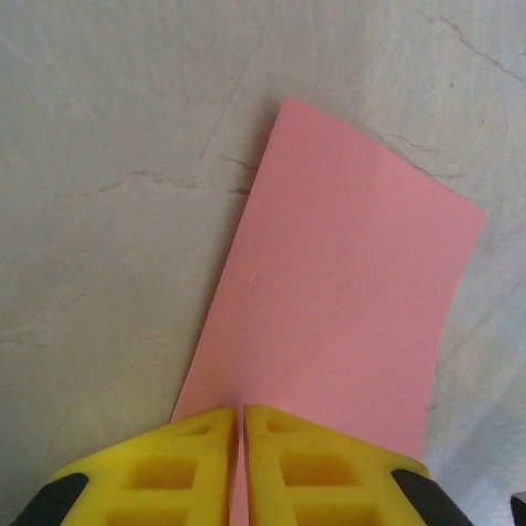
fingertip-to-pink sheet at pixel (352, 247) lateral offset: 2.6 cm right.
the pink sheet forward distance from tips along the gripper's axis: 2.0 cm.
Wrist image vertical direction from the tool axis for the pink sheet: Up.
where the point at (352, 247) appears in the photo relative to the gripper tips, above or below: Above.
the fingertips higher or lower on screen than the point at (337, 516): Higher.
